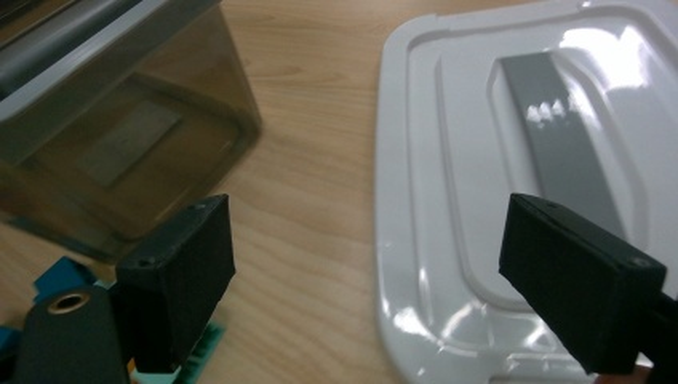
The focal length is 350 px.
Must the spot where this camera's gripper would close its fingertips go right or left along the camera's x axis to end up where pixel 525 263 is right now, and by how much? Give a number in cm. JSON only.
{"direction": "right", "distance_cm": 3.7}

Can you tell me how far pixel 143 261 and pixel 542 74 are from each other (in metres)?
0.215

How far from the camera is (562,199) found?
15.1cm

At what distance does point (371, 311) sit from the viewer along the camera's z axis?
0.489 feet

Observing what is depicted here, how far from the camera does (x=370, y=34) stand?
0.265 meters

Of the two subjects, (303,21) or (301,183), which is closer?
(301,183)

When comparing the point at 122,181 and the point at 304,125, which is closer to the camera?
the point at 122,181

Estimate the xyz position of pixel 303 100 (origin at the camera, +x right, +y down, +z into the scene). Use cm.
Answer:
(-2.4, -6.3, 23.8)

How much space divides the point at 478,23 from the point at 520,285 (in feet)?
0.664

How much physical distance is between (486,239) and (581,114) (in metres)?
0.086

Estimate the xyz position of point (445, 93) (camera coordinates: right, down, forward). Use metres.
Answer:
(0.063, -0.057, 0.203)

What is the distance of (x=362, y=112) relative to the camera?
219 millimetres

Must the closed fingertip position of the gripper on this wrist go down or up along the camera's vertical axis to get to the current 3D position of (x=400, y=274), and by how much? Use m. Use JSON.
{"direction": "down", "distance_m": 0.029}

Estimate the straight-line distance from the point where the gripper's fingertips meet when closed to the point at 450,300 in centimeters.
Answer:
6.3

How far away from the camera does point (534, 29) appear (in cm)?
22.3

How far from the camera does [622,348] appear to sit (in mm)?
64

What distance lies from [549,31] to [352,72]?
129mm

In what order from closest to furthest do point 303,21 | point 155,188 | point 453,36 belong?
point 155,188, point 453,36, point 303,21

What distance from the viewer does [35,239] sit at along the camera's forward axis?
217mm

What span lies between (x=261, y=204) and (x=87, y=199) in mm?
80

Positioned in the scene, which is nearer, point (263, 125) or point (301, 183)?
point (301, 183)

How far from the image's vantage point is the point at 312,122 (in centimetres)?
22.3

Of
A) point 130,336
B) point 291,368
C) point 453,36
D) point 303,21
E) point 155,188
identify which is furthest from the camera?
point 303,21

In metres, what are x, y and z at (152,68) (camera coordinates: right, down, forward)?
(-0.075, -0.050, 0.140)

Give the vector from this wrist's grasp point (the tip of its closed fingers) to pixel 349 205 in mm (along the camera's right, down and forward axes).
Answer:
(-3, 1, 69)

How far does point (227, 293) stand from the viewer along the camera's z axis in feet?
0.550

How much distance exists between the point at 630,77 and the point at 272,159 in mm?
205
